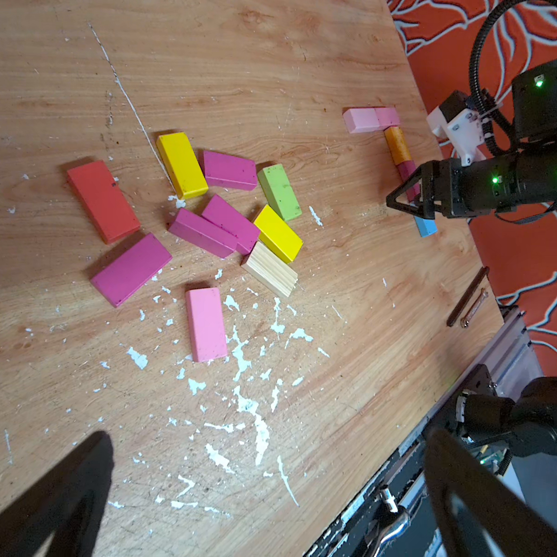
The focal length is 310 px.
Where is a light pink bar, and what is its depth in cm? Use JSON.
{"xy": [371, 118], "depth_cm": 47.5}
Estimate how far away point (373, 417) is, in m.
0.38
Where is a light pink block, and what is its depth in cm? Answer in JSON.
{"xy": [206, 323], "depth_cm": 28.0}
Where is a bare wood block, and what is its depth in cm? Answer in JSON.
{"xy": [269, 275], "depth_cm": 32.5}
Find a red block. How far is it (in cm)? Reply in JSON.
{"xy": [102, 201], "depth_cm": 25.4}
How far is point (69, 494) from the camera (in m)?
0.08
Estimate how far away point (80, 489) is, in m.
0.08
